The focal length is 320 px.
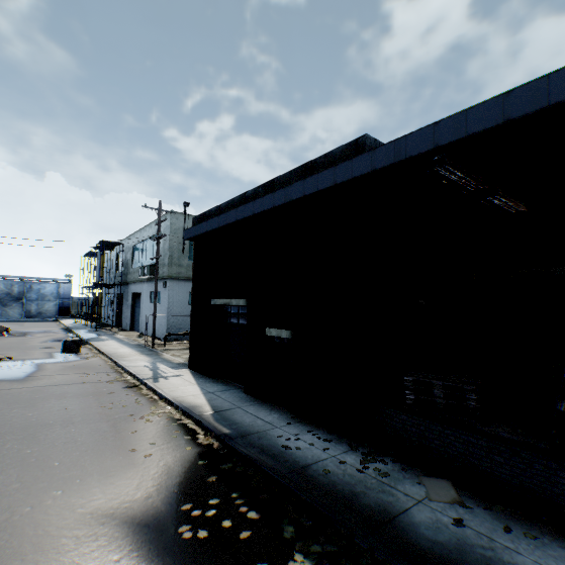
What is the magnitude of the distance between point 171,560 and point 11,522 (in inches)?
102

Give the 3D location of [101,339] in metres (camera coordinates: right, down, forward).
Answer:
(-14.29, 4.48, 24.66)

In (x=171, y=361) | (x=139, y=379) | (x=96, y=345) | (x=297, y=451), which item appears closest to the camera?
(x=297, y=451)

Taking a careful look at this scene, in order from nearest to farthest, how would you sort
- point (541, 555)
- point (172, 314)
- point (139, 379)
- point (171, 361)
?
point (541, 555)
point (139, 379)
point (171, 361)
point (172, 314)

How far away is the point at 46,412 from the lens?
884 cm

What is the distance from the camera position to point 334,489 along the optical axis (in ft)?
17.9

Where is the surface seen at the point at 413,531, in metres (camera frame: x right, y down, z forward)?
(1.83, 3.48, 4.53)

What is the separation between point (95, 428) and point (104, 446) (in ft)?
4.11

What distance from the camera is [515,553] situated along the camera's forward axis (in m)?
4.23

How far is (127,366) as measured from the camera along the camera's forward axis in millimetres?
14761

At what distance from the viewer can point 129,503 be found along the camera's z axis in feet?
16.5

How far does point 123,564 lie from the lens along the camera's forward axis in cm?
384

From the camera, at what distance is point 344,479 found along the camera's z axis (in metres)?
5.79

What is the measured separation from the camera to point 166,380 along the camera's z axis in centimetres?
1241

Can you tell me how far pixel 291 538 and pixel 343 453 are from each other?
2615mm

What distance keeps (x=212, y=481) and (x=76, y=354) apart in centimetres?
1685

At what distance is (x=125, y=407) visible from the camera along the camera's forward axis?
959 centimetres

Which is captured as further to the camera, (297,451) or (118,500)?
(297,451)

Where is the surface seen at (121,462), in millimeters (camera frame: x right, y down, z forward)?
(-3279, 3663, 6320)

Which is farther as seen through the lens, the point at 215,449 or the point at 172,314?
the point at 172,314

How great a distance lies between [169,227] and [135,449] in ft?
65.0

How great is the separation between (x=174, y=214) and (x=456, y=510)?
868 inches

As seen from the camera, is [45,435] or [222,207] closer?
[45,435]
